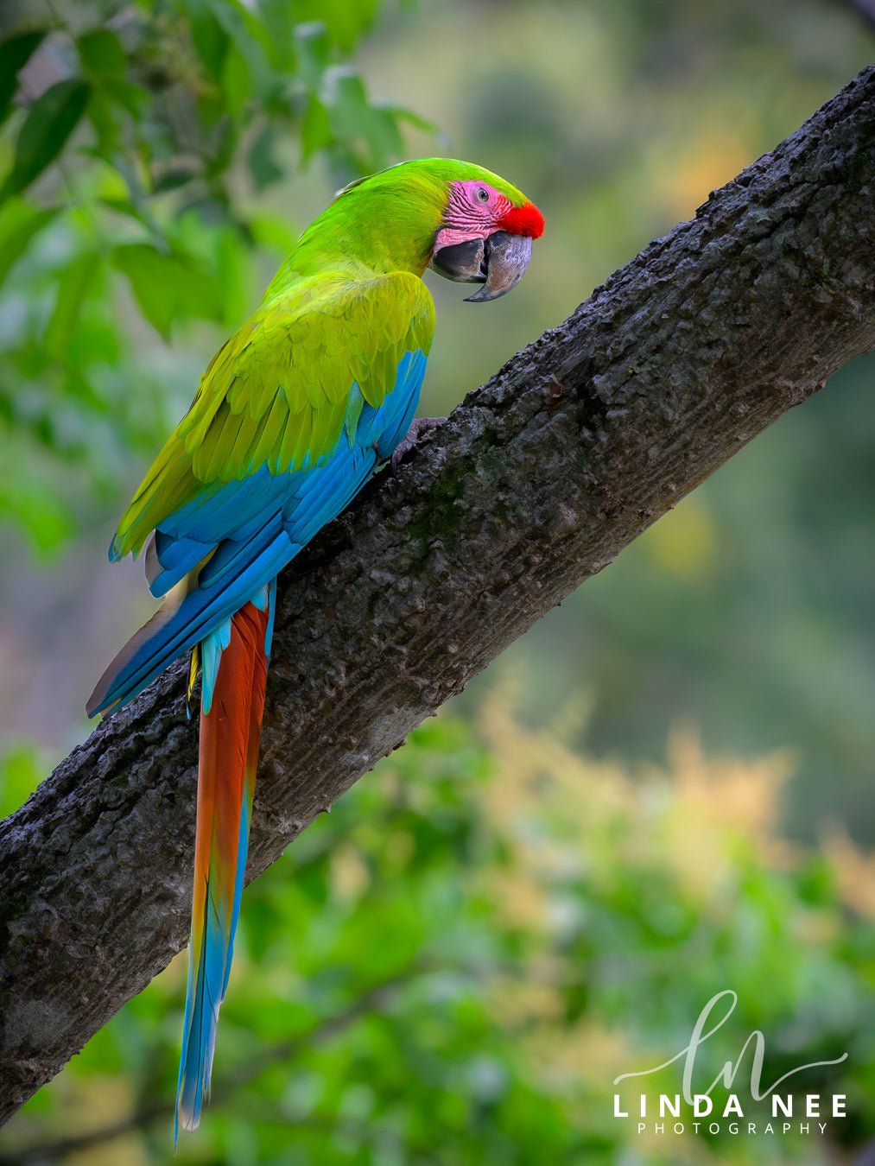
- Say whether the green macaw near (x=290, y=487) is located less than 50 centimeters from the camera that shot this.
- no
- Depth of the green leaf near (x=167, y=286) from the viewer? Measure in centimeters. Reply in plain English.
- Seen from the camera, the green leaf near (x=167, y=286) lies at a depth of 138.3 centimeters.
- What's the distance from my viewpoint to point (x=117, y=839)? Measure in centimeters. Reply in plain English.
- From where the picture was taken, point (x=117, y=839) is about 116.6 centimeters away.
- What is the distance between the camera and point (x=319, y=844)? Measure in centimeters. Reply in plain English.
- From where the picture was taken, point (x=319, y=844) is about 171.6 centimeters away.
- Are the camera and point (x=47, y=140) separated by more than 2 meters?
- no
